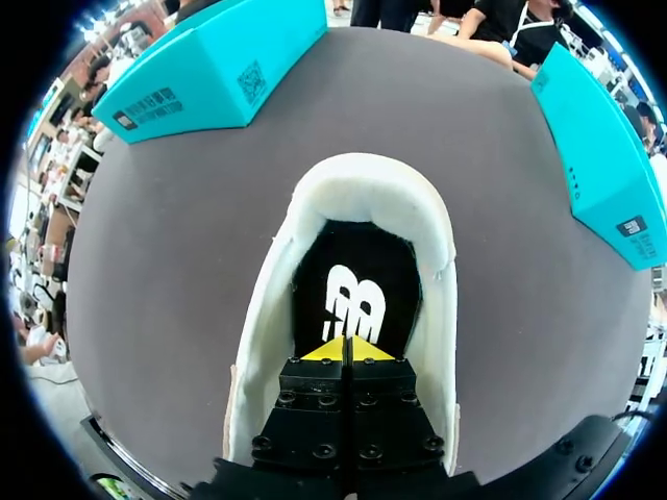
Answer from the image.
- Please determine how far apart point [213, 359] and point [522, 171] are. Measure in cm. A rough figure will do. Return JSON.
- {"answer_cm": 37}
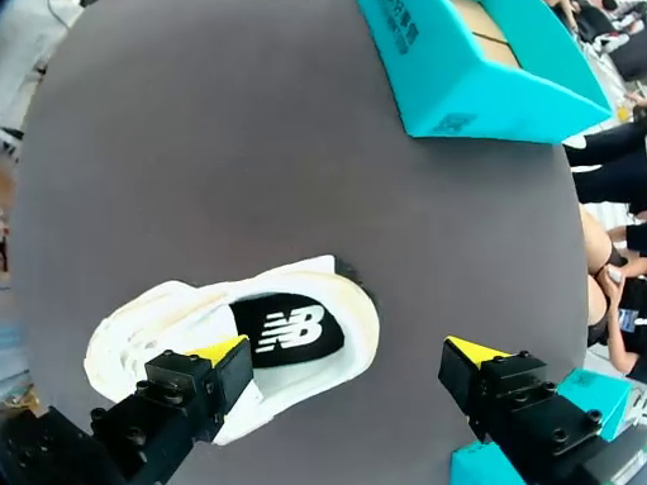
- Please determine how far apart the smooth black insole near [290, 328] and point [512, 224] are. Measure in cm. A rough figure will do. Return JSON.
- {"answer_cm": 29}
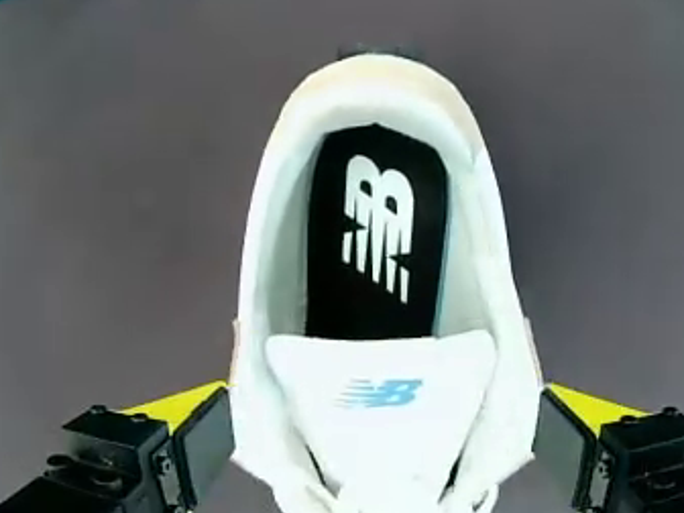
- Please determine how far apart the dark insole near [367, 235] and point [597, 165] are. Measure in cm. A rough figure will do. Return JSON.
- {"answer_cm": 14}
